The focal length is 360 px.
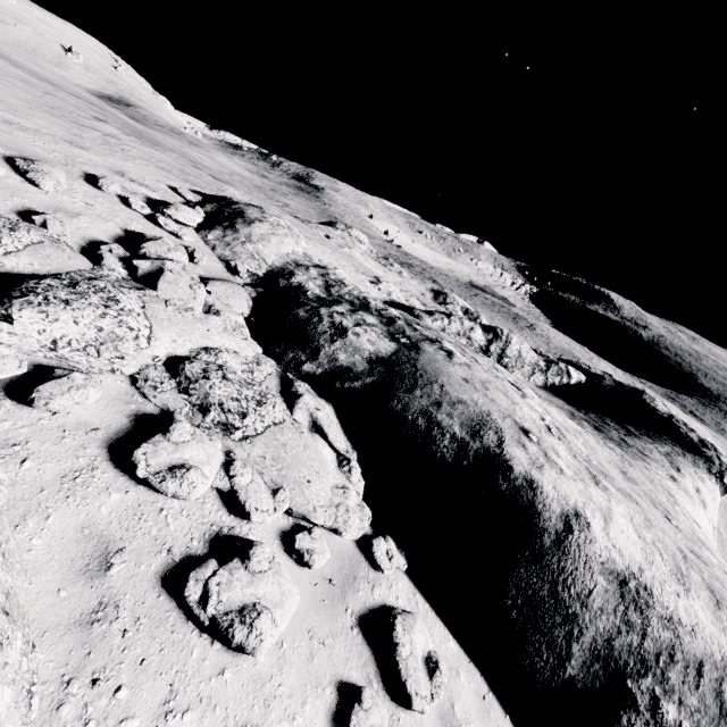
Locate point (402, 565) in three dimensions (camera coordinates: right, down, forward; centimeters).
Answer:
(60, 310, 559)

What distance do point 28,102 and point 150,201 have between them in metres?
4.22

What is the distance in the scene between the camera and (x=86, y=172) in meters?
8.12

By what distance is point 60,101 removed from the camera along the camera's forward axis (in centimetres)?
1158

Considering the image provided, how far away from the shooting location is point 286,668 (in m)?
3.51

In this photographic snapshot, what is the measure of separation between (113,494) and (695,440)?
2380cm

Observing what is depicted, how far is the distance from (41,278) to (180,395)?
7.23 ft

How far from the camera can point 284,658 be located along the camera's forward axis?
3564 millimetres

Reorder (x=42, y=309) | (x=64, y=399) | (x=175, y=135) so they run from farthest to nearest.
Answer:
(x=175, y=135) → (x=42, y=309) → (x=64, y=399)

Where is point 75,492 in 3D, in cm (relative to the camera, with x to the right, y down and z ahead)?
(-266, 119, 335)

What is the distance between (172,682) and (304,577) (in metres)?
1.71

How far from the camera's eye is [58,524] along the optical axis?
122 inches

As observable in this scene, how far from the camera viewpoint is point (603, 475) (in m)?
8.47

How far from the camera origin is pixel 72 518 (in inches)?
125

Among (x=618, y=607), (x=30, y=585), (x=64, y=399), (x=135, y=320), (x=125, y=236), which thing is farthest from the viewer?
(x=125, y=236)

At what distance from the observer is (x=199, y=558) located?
368cm

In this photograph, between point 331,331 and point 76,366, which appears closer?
point 76,366

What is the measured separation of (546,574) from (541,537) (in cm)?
51

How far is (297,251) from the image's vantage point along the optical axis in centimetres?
1111

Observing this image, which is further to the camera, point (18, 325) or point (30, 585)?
point (18, 325)

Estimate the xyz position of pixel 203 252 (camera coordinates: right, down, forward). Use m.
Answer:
(-3.74, -2.59, 8.51)

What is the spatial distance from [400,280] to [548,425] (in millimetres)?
27565

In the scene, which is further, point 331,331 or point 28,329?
point 331,331
